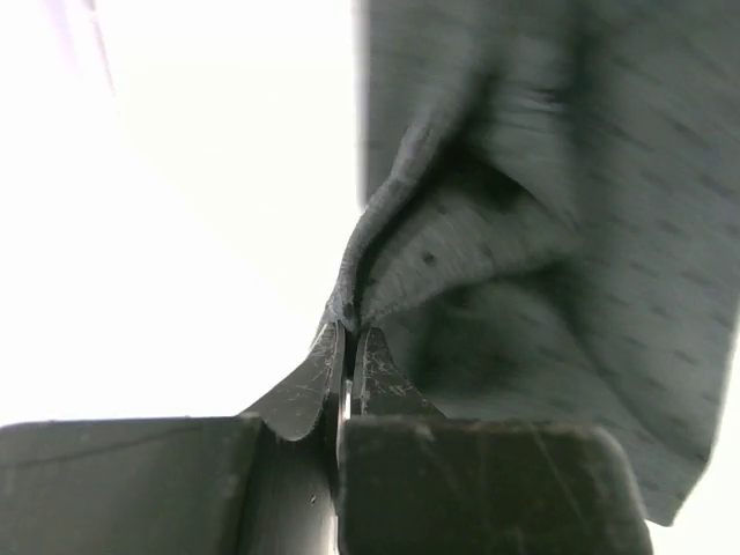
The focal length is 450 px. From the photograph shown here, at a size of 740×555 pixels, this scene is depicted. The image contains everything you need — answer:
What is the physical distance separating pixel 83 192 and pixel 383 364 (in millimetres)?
568

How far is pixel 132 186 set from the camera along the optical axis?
1.896 feet

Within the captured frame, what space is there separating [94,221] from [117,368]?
20.0cm

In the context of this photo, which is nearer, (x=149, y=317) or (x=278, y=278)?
(x=278, y=278)

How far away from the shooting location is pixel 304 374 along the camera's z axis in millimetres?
99

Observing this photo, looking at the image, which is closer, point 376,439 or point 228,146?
point 376,439

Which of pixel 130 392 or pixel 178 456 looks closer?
pixel 178 456

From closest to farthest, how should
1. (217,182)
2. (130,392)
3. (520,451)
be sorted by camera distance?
(520,451)
(217,182)
(130,392)

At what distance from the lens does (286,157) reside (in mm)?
387

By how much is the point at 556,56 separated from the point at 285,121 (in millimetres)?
252

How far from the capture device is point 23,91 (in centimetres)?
47.4

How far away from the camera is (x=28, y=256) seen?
1.667 feet

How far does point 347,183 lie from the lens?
350 millimetres

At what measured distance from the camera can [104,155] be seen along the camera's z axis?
54.6 centimetres

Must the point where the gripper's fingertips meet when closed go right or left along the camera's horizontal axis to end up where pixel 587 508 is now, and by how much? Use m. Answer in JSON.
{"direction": "right", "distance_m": 0.020}

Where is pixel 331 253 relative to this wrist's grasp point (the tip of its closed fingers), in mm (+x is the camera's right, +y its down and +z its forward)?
(-26, -38, 234)

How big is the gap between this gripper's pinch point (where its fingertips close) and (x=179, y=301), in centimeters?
52.1

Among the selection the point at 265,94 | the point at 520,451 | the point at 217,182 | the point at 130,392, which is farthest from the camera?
the point at 130,392

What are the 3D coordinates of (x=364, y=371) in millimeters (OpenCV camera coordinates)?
(-1, 20, 100)

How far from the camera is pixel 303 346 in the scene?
0.446 metres

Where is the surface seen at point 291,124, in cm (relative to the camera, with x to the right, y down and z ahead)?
(-6.4, -12.8, 37.1)

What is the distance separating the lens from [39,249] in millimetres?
516

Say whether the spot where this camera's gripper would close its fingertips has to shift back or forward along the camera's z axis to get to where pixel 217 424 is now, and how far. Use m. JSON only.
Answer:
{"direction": "back", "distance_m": 0.116}

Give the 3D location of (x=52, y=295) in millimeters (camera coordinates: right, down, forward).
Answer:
(-379, 19, 535)

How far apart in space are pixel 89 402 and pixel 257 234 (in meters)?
0.360

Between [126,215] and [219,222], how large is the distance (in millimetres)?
179

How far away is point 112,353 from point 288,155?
405mm
